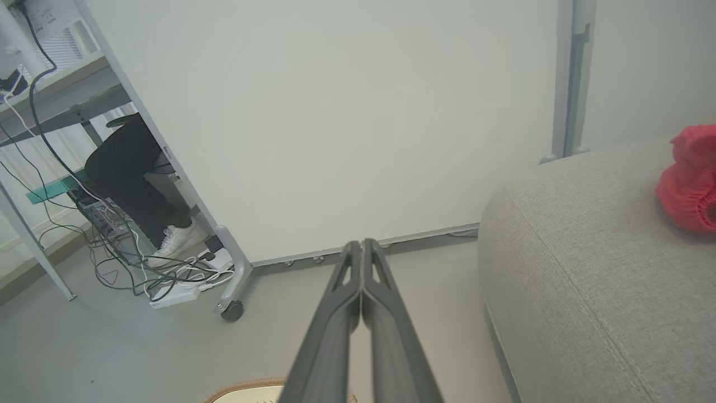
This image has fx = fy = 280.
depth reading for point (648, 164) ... 31 cm
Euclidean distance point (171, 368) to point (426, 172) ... 84 cm
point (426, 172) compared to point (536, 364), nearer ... point (536, 364)
